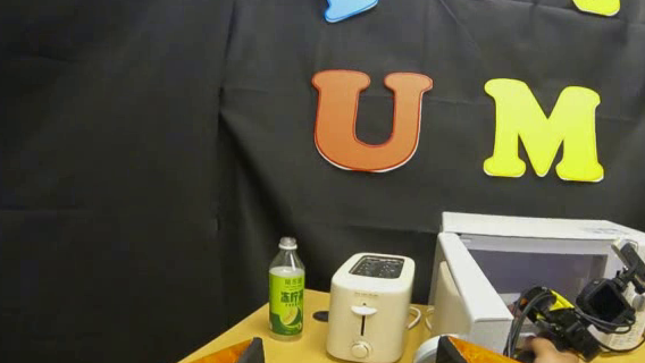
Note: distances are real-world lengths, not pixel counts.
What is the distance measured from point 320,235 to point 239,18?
779mm

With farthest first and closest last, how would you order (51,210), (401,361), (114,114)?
1. (114,114)
2. (51,210)
3. (401,361)

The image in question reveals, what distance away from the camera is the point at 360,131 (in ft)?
2.989

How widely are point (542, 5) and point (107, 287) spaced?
1.424m

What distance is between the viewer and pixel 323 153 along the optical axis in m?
0.928

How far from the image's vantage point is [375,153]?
0.899 meters

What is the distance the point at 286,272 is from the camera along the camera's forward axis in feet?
1.824

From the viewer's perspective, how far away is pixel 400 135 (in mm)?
888

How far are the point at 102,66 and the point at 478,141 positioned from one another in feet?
3.036

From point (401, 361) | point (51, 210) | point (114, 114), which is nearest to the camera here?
point (401, 361)

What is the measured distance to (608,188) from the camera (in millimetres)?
728

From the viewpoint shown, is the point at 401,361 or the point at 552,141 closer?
the point at 401,361

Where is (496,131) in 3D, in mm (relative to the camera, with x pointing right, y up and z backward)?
(435, 147, -830)

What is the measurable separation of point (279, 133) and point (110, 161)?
17.48 inches

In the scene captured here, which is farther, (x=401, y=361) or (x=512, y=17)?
(x=512, y=17)

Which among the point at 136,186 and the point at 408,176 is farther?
the point at 408,176

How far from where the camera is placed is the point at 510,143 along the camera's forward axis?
818 mm

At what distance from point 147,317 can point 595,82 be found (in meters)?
1.377

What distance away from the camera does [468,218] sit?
0.679 metres

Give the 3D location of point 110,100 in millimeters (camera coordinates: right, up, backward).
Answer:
(-486, 207, -709)

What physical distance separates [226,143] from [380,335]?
71.6cm

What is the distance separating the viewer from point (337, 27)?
94.6 cm

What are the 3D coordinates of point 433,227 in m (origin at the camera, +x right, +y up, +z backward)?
(0.269, -0.128, -0.850)
